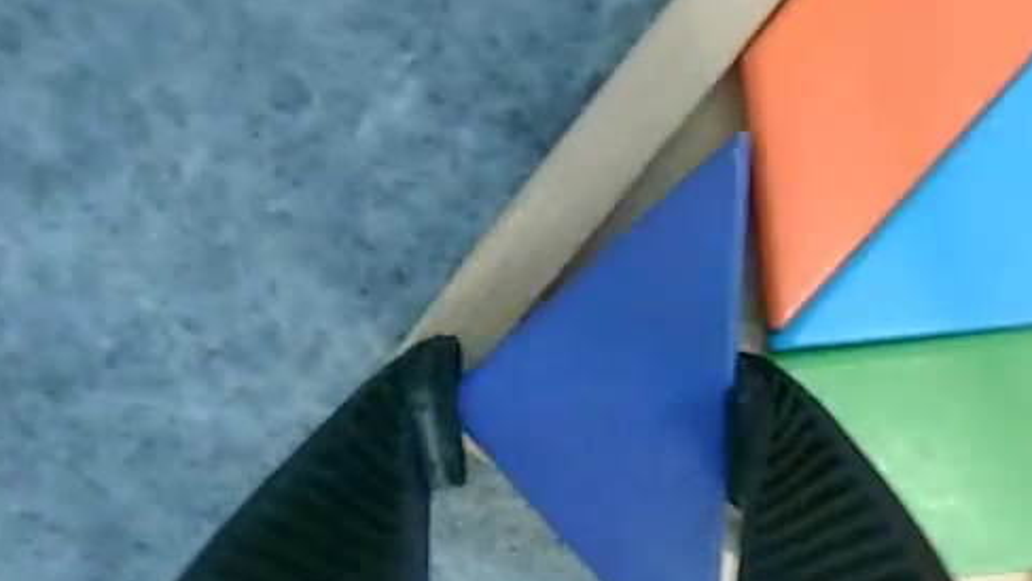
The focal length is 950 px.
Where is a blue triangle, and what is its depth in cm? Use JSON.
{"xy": [594, 406], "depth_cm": 11.0}
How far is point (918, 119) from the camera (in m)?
0.109
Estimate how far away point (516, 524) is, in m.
0.139
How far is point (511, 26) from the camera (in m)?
0.117
